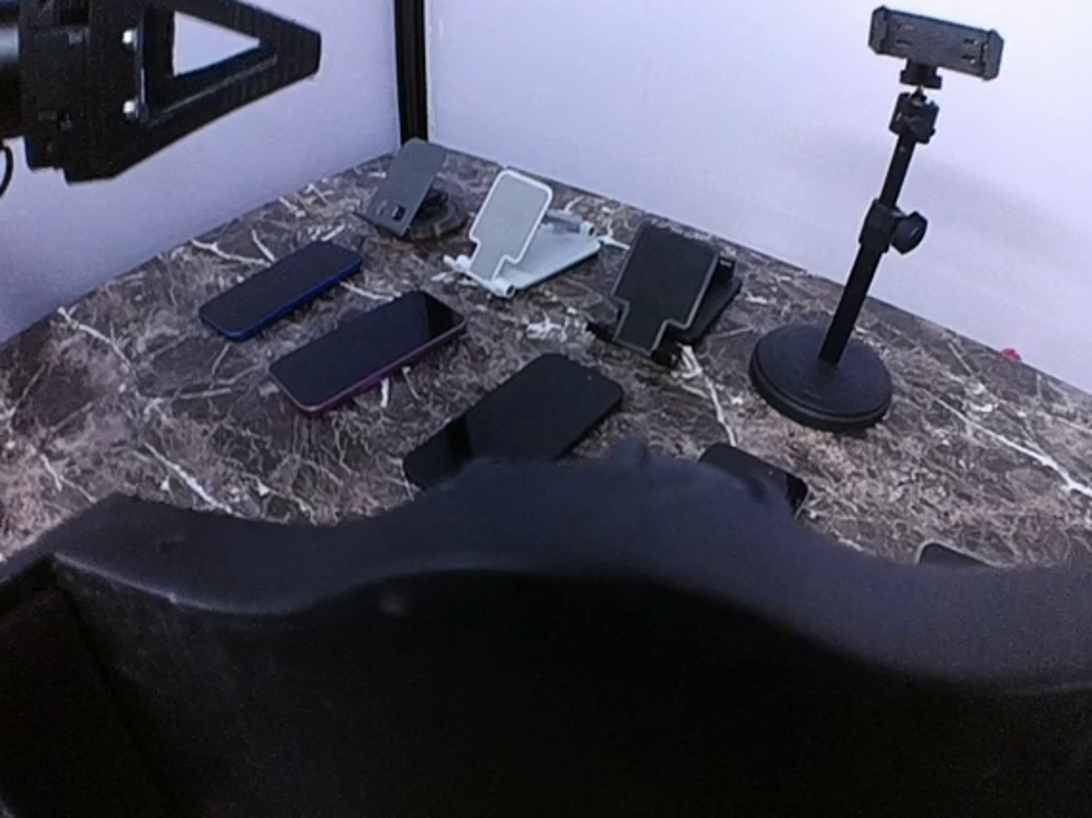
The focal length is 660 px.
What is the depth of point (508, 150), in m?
0.81
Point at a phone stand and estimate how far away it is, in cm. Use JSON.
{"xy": [525, 242], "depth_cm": 52.4}
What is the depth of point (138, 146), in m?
0.16
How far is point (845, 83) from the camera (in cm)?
53.8
